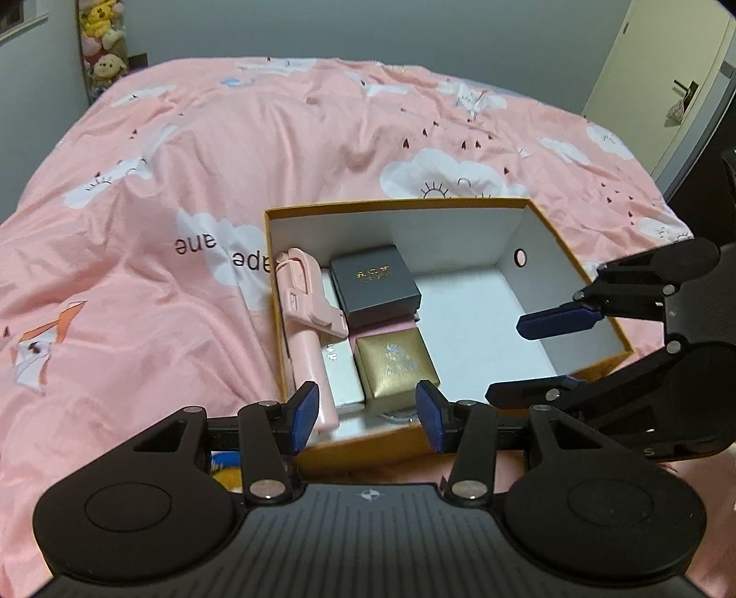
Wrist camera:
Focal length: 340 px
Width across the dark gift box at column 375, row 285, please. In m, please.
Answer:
Approximately 0.077 m.
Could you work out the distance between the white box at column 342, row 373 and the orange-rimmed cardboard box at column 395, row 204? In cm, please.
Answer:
roughly 16.6 cm
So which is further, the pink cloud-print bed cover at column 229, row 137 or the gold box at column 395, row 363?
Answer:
It's the pink cloud-print bed cover.
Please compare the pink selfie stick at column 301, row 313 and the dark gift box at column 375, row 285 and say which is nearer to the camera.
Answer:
The pink selfie stick is nearer.
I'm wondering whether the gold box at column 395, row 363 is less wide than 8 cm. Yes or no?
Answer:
yes
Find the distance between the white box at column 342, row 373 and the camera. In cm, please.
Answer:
It's roughly 29.8 cm from the lens.
